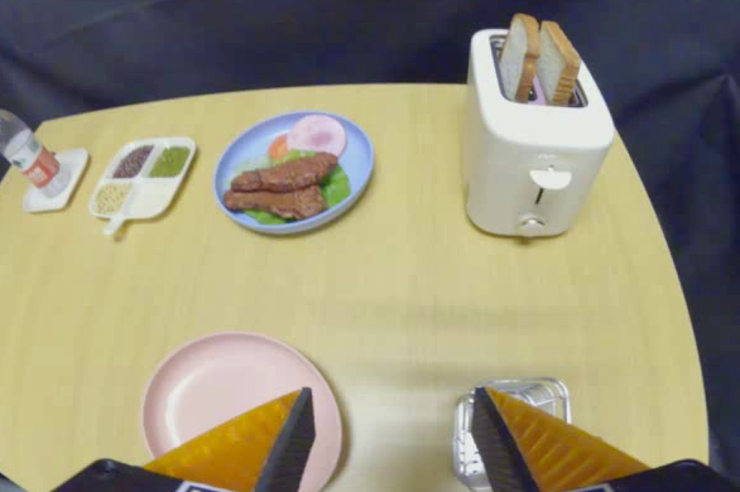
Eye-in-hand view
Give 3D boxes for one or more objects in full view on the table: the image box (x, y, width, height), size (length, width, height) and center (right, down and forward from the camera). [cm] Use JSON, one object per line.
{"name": "white toaster", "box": [462, 29, 153, 208], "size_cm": [16.3, 13.3, 17.2], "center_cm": [15.7, -10.1, 39.6]}

